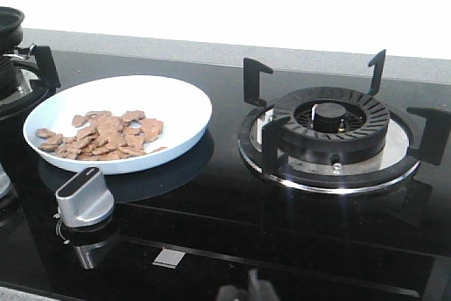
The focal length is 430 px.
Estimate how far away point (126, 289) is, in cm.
28.9
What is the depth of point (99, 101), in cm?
49.4
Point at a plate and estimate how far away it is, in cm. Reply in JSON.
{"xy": [168, 100], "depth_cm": 49.1}
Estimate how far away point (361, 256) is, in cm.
30.8
